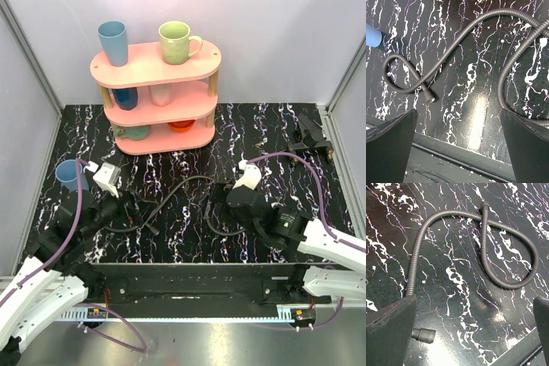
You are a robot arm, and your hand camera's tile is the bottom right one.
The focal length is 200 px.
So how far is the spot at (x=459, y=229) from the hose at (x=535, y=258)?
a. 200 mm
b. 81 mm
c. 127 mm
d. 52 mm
a
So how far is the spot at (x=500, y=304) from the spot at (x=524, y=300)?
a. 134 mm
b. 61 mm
b
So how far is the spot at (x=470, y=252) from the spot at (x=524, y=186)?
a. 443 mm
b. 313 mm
b
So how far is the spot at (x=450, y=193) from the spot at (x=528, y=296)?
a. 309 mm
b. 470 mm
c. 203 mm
a
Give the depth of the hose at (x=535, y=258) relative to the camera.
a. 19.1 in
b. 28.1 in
a
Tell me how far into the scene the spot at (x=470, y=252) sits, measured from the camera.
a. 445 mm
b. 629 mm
a
